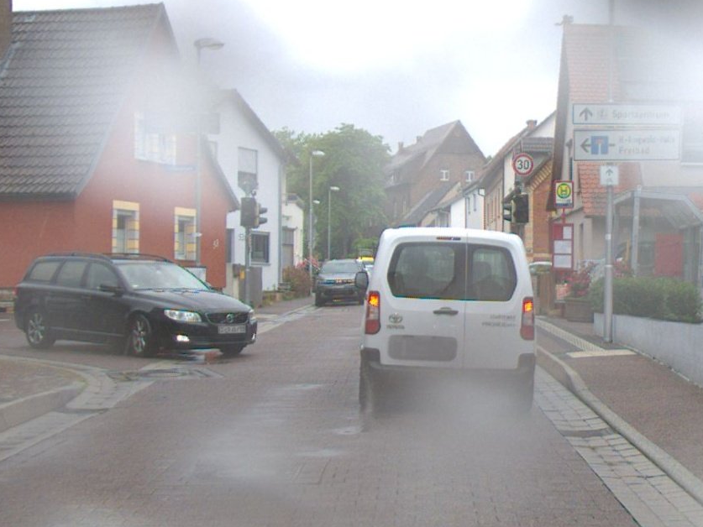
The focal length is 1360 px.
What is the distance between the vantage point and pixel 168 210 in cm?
3848

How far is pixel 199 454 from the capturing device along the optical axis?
10721 mm

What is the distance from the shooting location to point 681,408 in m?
12.8

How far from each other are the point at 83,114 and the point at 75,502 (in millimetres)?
28595

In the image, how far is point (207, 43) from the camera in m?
33.1

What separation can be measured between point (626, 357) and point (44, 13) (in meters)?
26.3

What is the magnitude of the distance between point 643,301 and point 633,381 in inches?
262

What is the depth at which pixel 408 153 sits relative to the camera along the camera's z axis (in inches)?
513

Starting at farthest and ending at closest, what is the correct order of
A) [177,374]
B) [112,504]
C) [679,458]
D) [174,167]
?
[174,167], [177,374], [679,458], [112,504]

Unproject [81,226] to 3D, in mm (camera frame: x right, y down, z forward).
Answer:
(-6593, -881, 34815)

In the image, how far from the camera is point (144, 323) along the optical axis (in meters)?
21.0

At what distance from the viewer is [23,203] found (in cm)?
3524

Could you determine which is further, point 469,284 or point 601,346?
point 601,346

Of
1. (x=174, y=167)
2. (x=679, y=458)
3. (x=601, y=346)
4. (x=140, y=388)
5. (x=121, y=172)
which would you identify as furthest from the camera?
(x=121, y=172)

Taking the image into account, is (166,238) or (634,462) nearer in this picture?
(634,462)

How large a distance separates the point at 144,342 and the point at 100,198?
15.2 metres

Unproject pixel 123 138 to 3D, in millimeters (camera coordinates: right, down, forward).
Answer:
(-5869, -3098, 36450)

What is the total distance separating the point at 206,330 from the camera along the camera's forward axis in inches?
822

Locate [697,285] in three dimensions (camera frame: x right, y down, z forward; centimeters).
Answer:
(686, 42, 2642)

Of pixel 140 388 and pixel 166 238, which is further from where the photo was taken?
pixel 166 238

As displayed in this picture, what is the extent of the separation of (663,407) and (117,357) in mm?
9744

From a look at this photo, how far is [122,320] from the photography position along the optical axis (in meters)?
21.0

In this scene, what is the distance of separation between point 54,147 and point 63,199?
180 centimetres
